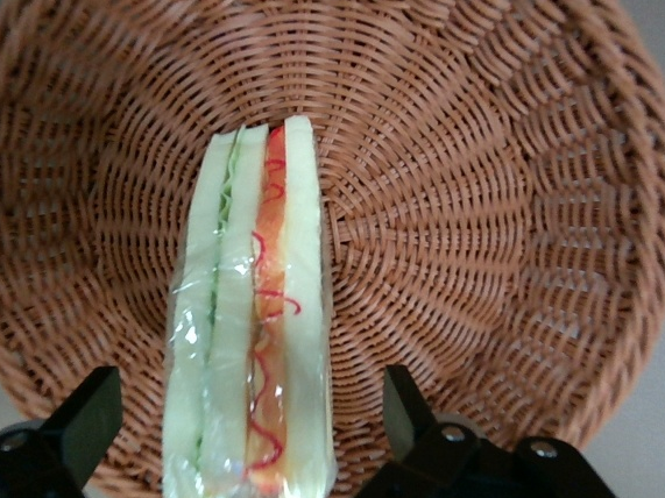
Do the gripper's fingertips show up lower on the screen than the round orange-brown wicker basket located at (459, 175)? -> yes
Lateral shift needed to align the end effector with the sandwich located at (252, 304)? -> left 7 mm
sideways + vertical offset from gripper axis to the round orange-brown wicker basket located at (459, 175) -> right 82 mm / up 68 mm
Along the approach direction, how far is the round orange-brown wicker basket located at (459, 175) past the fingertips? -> 58 mm
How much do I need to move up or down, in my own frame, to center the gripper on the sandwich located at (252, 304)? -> up 29 mm
